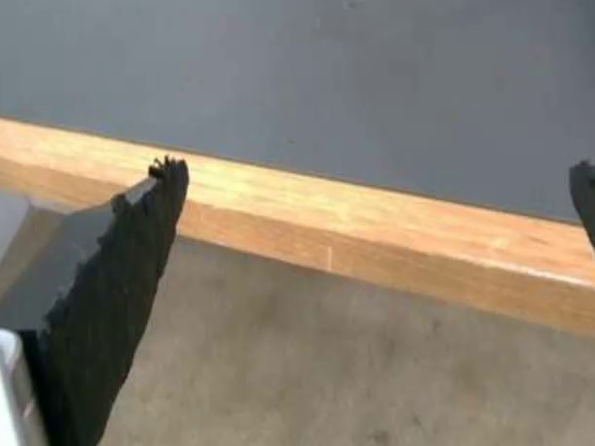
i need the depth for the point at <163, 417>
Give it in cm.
The depth is 108.9 cm.
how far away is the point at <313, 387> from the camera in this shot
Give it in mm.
Close to 1084 mm.
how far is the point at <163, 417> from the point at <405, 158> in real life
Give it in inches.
The distance is about 39.4 in.
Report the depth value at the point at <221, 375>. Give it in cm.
The point at <221, 375> sits about 113.4 cm away.
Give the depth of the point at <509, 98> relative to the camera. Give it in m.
Estimated at 0.227 m.
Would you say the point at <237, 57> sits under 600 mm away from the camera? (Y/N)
Y
